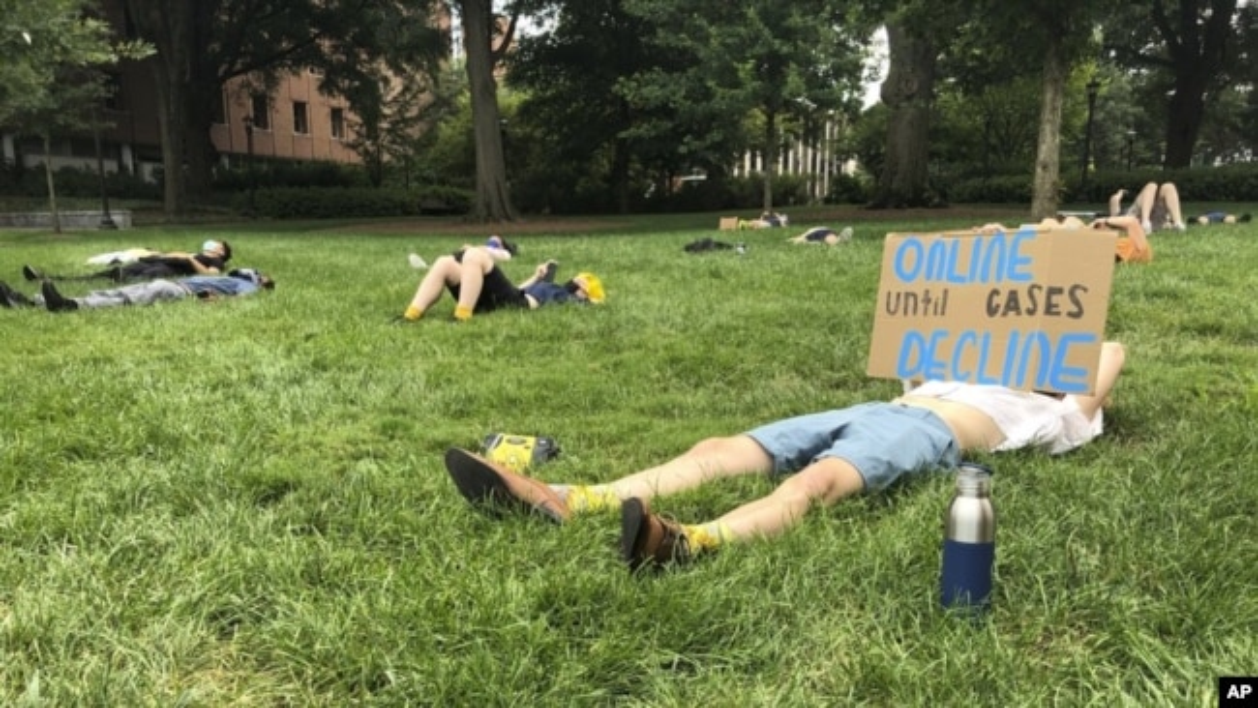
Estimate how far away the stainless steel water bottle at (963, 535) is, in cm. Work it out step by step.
Edge pixels: (974, 463), (964, 608)
Physical span ≈ 33.8 cm
Span in pixels = sqrt((974 - 964)^2 + (608 - 463)^2) = 145 px
Focal length ≈ 950 px
Depth = focal length * physical span / span in pixels = 950 * 33.8 / 145 = 221.4 cm
